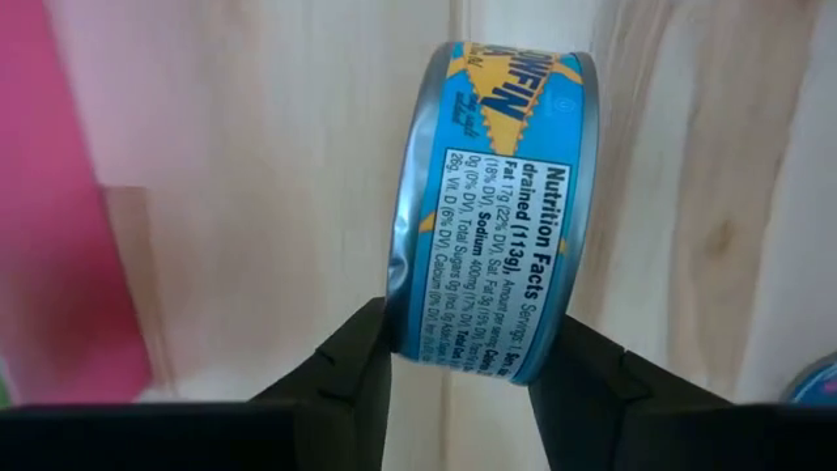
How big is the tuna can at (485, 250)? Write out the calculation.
Real size ≈ 6.8 cm
Edge pixels: (464, 370), (521, 50)
Apparent size = √((521 − 464)² + (370 − 50)²) = 325 px
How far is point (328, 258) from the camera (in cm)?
20.1
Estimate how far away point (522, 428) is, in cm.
21.8
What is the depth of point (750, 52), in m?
0.169
